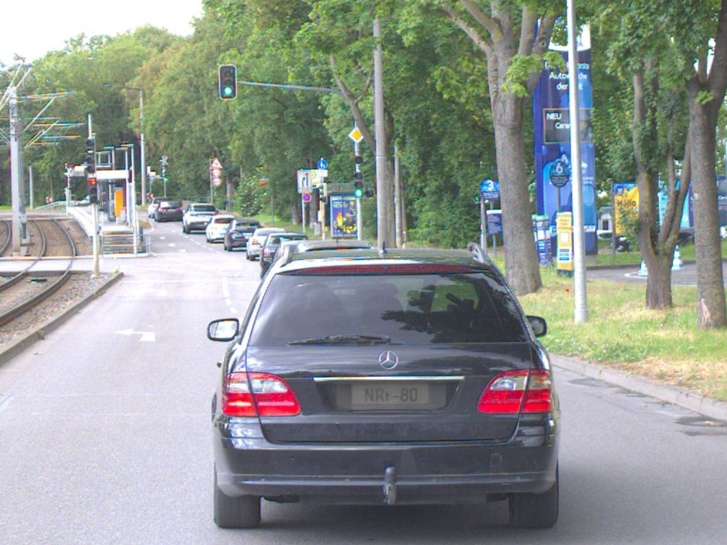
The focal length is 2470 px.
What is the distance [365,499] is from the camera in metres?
11.4

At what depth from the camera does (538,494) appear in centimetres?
1164

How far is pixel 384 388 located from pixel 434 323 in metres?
0.40

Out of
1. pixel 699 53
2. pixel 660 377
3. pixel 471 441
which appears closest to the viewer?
pixel 471 441

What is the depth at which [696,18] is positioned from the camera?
82.3 ft

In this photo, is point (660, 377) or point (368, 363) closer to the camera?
point (368, 363)

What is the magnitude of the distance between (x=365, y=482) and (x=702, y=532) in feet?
7.32

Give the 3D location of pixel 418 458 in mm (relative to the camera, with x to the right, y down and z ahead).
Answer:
(256, 868, 11631)

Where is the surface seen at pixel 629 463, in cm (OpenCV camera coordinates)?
(181, 130, 1700)

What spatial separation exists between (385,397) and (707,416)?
9874mm

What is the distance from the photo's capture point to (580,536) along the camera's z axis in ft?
41.4

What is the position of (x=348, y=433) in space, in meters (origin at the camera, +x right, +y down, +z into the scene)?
(-0.07, 0.75, 11.62)

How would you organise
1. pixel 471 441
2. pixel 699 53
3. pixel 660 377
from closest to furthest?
pixel 471 441
pixel 660 377
pixel 699 53

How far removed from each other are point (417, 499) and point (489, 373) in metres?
0.69

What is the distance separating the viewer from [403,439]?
38.2 feet

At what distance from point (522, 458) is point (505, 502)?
231mm

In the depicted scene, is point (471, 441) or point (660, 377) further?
point (660, 377)

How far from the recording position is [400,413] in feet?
38.3

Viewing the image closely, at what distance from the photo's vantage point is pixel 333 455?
11737 millimetres

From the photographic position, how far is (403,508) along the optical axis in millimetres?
11667

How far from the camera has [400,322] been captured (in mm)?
11648

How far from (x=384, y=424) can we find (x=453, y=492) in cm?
46
